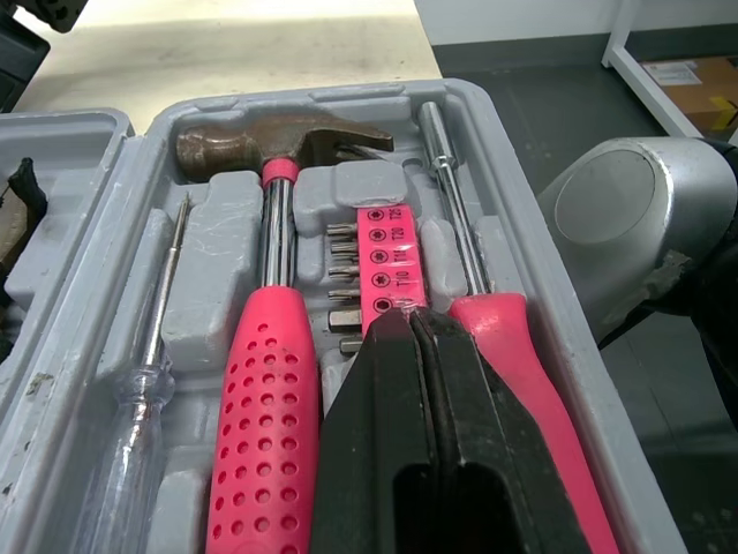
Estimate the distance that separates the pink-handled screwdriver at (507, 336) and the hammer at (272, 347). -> 0.05 m
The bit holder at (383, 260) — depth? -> 0.12 m
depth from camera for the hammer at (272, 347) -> 0.10 m
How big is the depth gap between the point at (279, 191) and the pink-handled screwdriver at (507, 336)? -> 0.04 m
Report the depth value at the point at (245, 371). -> 0.10 m
